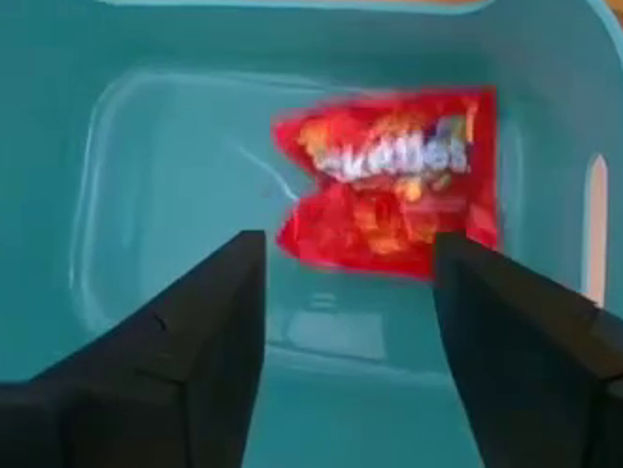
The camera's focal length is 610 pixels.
Must the jaws be moved left so they line up with the teal bin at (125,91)? True or false?
=> True.
Is the gripper going to be short of the red candy packet at (395,151) even after moving 0.08 meters in the direction it points? True or false?
=> True.
Horizontal alignment with the red candy packet at (395,151) requires moving which way, left or right?
=> That's right.
Is the teal bin still farther away than 0.07 meters along the line the tool tip is pointing? True or false?
=> True.
